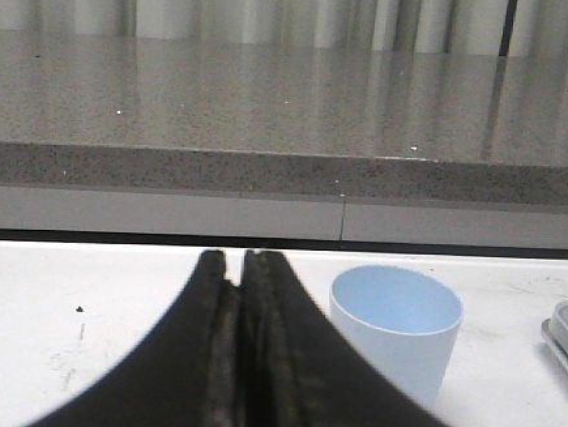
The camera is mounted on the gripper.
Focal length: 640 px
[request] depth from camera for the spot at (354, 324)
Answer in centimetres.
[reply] Close to 36.4 cm.
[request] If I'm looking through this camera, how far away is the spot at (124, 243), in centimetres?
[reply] Approximately 60.1 cm.
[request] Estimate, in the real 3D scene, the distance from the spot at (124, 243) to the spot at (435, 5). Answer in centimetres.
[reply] Looks like 69.5 cm.
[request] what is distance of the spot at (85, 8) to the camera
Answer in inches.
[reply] The camera is 39.2 in from the spot at (85, 8).
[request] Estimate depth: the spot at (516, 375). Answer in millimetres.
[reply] The depth is 468 mm.
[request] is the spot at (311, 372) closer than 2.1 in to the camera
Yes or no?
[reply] no
